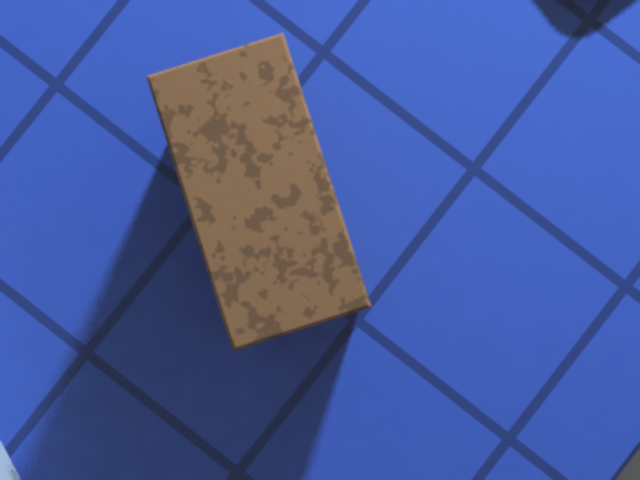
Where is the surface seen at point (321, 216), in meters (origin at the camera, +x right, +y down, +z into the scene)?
(0.000, -0.006, 0.231)

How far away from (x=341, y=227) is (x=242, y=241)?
2.4 centimetres

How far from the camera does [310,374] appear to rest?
28.6 centimetres

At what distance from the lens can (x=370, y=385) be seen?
0.938 ft

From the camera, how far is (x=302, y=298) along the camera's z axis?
0.230 metres

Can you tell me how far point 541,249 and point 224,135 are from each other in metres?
0.108

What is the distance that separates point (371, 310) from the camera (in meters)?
0.287

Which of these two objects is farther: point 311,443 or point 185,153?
point 311,443

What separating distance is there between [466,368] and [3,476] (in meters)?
0.136

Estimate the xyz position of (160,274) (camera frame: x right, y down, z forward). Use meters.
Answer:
(-0.047, 0.010, 0.287)

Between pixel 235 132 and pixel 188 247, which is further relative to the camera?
pixel 188 247

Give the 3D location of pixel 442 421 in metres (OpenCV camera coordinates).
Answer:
(0.036, 0.053, 0.286)

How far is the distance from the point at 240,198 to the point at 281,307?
0.028m

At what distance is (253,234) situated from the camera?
0.757 ft

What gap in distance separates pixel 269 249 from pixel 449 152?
0.269 ft

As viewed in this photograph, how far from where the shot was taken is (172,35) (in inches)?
11.43

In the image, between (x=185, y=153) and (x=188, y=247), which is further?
(x=188, y=247)

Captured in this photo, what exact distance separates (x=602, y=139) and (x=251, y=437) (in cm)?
13.6

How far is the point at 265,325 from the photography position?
230 mm

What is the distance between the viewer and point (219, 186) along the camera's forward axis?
0.231 m

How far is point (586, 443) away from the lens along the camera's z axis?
0.285 m
